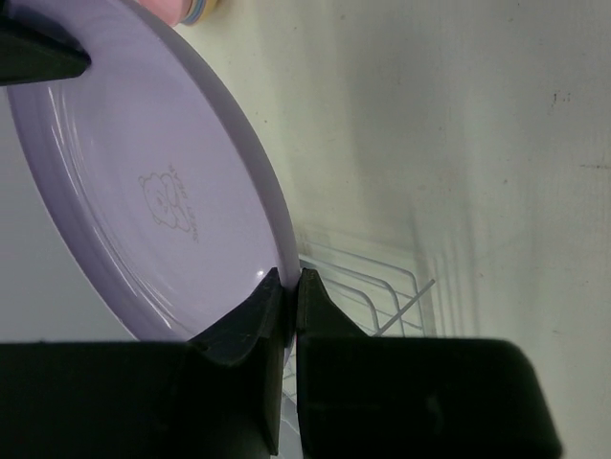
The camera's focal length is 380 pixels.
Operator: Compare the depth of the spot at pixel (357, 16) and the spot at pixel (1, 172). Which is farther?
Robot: spot at pixel (1, 172)
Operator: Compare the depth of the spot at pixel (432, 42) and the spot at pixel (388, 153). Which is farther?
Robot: spot at pixel (388, 153)
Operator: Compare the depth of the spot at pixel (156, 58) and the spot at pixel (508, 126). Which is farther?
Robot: spot at pixel (508, 126)
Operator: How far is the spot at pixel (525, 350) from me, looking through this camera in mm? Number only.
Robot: 261
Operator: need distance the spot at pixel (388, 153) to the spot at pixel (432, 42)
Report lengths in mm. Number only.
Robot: 87
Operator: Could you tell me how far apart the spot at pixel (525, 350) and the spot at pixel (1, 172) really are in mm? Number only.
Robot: 663
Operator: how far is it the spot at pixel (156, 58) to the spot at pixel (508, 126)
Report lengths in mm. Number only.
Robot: 190
